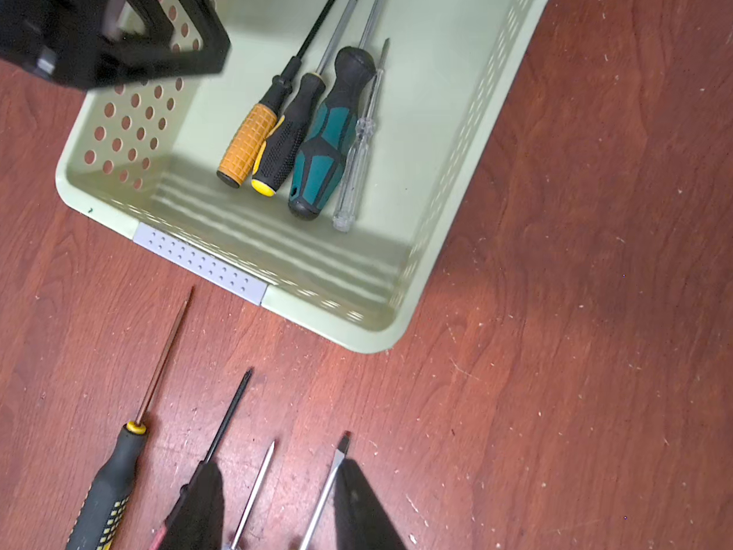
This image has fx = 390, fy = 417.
- point (550, 407) depth from viewpoint: 257 millimetres
- est. distance point (84, 485) to point (550, 407): 317 millimetres
- camera-to-point (92, 234) distance: 270 millimetres
- distance from camera to point (159, 347): 262 millimetres
- point (505, 365) observed depth: 259 millimetres
